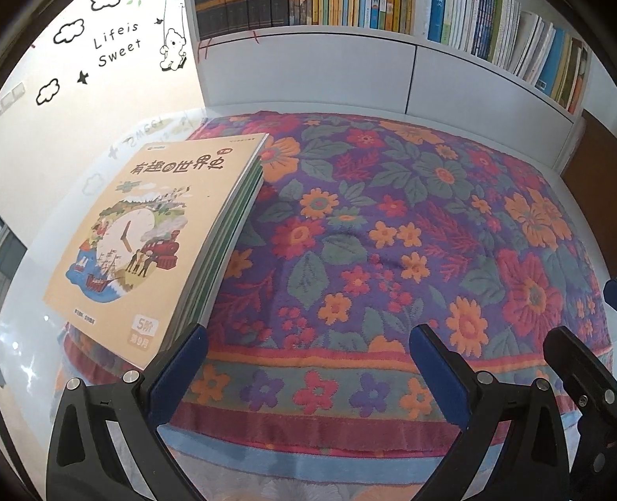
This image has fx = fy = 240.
Depth of pixel (322, 223) from the viewer in cm? Roughly is fine. Tell me briefly. -> Roughly 24 centimeters.
Depth of pixel (445, 355) from the viewer in cm? Roughly is fine. Tell me briefly. -> Roughly 8 centimeters.
Depth of pixel (421, 244) from the viewer in cm? Roughly is fine. Tell me briefly. -> Roughly 22 centimeters.
Depth of pixel (255, 274) from the viewer in cm? Roughly is fine. Tell me briefly. -> Roughly 20 centimeters.
Depth of pixel (442, 138) from the viewer in cm? Roughly is fine. Tell me briefly. -> Roughly 36 centimeters.
Depth of pixel (254, 111) from the viewer in cm? Roughly is fine. Tell me briefly. -> Roughly 45 centimeters.
Along the viewing direction, how far away is pixel (169, 370) in cm? Roughly is fine. Tell me briefly. -> That's 7 centimeters.
Estimate the true distance between pixel (445, 355) and pixel (255, 274). Report lengths in cm. Roughly is fine. Tell me briefly. -> Approximately 16 centimeters.
